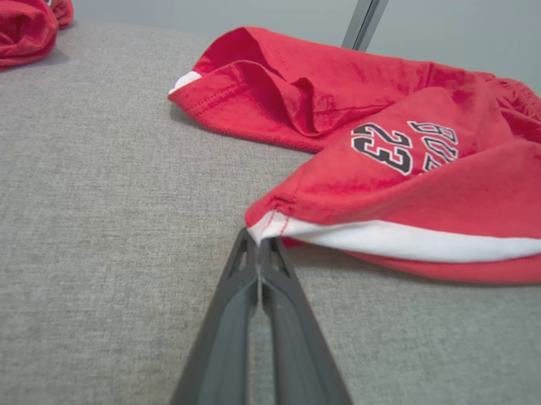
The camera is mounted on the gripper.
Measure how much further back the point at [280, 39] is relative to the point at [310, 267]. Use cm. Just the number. 5.4
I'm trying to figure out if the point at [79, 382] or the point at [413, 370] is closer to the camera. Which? point at [79, 382]
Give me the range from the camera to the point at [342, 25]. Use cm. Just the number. 58.3
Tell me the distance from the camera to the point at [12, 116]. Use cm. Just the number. 15.0
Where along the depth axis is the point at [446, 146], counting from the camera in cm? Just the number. 15.0
